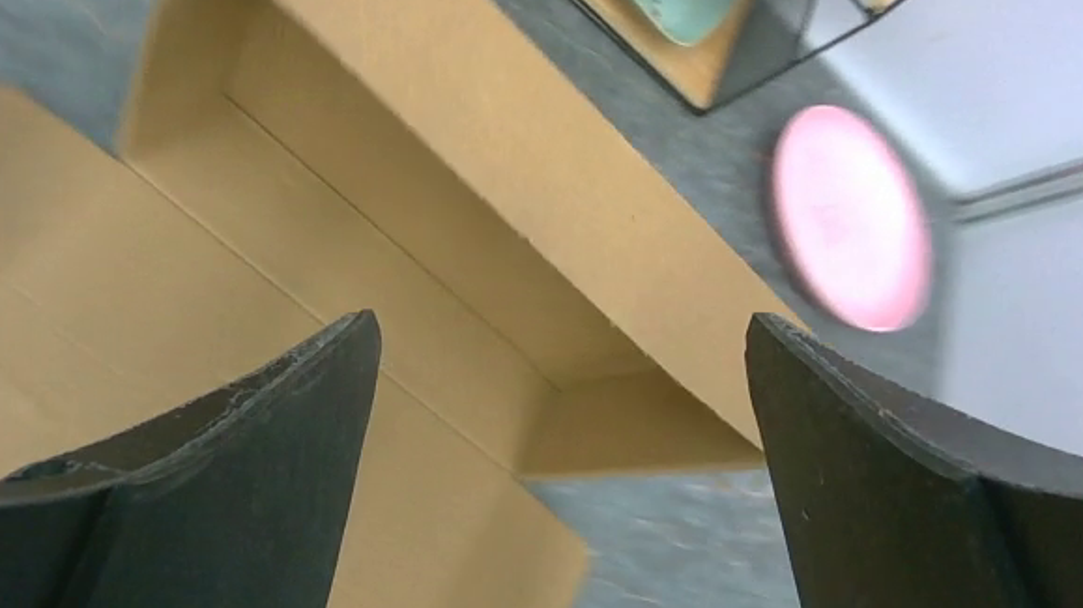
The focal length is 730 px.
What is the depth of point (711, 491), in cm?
48.0
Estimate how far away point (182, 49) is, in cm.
26.8
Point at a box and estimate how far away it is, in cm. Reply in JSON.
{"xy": [345, 137], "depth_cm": 33.8}
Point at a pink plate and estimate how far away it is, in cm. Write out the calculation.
Position in the image: (848, 212)
Opposite edges: (813, 106), (887, 330)
Span in the image = √((887 − 813)² + (330 − 106)²) = 236 px
Physical span ≈ 19.7 cm
Distance from the camera = focal length × physical span ÷ span in the image = 730 × 19.7 ÷ 236 = 60.9 cm
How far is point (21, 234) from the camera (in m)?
0.303
